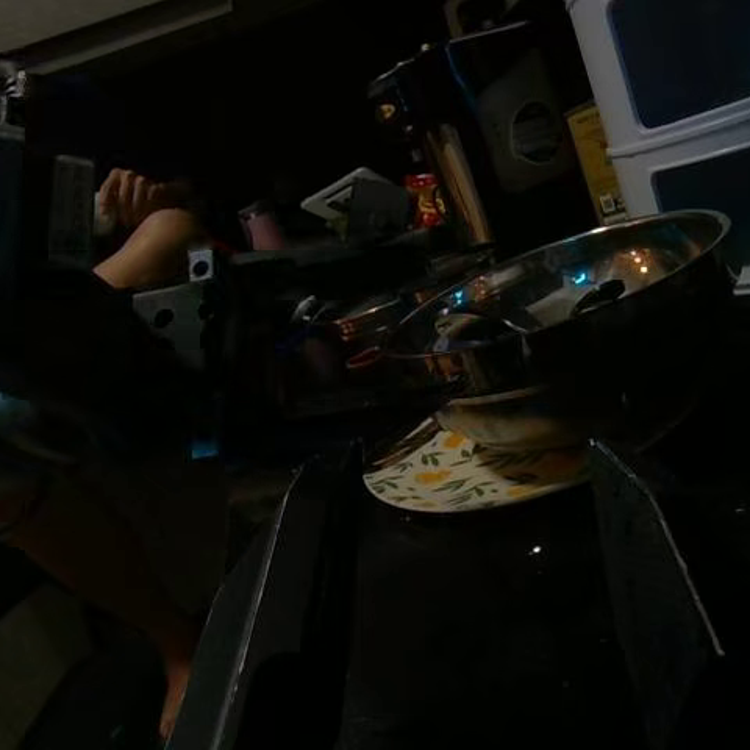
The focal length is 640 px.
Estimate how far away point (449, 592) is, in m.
0.227
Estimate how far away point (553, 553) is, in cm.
22.5
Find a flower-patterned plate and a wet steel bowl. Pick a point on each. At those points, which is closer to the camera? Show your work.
Flower-patterned plate: pixel (453, 475), depth: about 30.4 cm
Wet steel bowl: pixel (586, 339), depth: about 23.2 cm
Compare the depths: 23.2 < 30.4
Closer to the camera: wet steel bowl
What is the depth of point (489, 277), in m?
0.382
